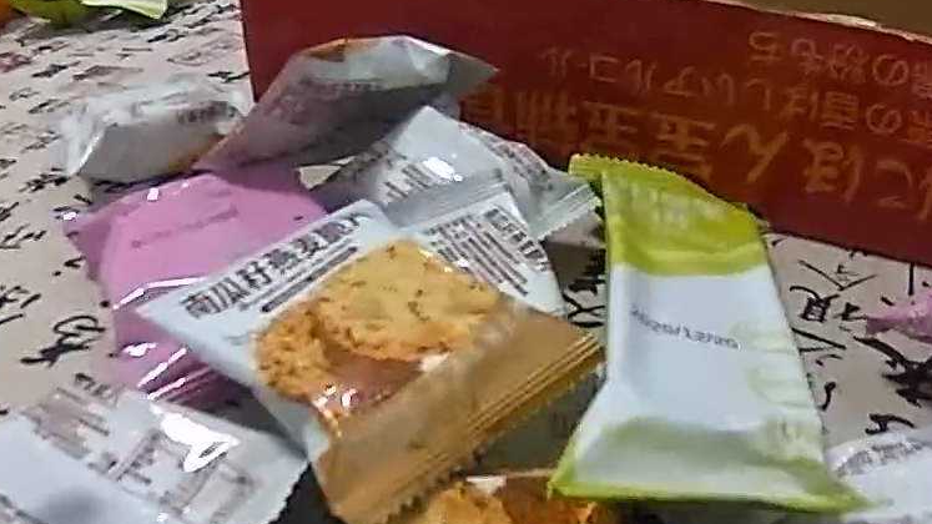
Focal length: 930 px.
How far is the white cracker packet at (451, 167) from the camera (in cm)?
26.5
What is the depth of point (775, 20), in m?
0.240
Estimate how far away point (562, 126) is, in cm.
29.0
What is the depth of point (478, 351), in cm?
15.6
